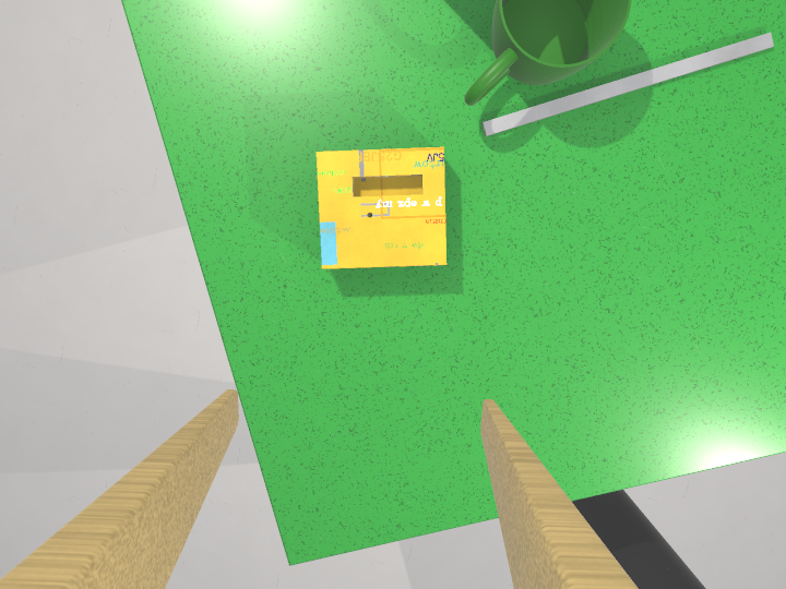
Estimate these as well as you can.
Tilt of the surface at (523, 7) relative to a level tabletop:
0 deg
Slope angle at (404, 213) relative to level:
0 deg
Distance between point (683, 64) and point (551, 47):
10cm
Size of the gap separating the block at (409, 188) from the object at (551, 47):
3cm
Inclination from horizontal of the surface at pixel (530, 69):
87 deg
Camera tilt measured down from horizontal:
83 deg
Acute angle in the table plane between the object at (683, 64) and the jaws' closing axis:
19 deg
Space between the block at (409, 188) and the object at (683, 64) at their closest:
4cm
